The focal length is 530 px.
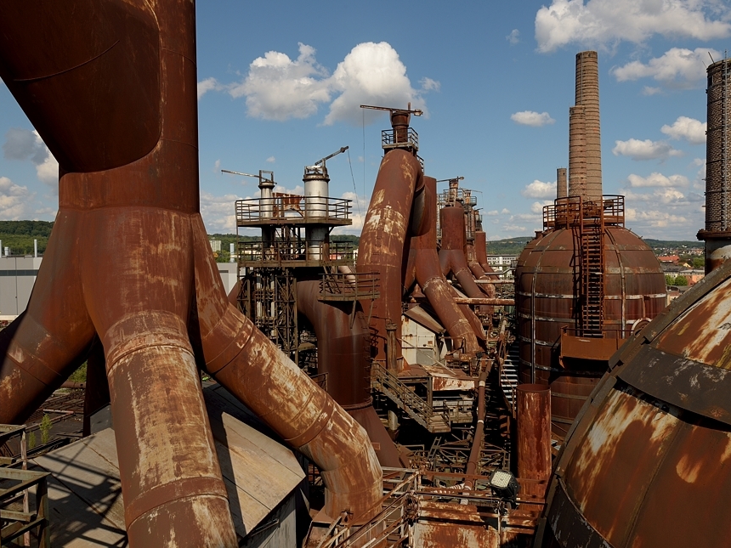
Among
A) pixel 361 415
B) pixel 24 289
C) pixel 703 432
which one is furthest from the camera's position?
pixel 24 289

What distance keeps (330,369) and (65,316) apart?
7.76m

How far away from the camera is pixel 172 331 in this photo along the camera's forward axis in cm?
784

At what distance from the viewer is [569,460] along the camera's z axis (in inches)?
170

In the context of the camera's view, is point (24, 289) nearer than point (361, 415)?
No

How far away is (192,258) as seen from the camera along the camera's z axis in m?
8.83

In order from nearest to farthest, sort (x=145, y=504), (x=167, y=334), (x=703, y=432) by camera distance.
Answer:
(x=703, y=432), (x=145, y=504), (x=167, y=334)

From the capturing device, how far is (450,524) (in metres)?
9.80

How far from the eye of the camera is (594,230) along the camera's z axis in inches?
660

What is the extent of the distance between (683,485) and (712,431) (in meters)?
0.36

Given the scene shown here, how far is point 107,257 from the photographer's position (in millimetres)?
7959

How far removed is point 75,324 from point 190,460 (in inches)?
135

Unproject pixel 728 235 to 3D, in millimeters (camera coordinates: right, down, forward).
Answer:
(6685, -705, 9724)

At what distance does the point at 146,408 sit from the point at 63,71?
458 cm

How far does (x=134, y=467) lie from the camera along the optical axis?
6550 mm

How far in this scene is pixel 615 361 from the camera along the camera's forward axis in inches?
181

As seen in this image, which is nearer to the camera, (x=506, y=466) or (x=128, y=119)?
(x=128, y=119)

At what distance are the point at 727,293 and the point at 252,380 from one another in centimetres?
733

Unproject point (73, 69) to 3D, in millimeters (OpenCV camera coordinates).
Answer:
(-3902, -2739, 7179)

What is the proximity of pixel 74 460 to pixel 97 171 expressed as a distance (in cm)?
468

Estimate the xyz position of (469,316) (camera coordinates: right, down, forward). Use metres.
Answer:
(5.84, 2.38, 29.75)

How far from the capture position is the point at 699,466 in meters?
3.09

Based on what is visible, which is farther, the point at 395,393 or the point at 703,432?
the point at 395,393
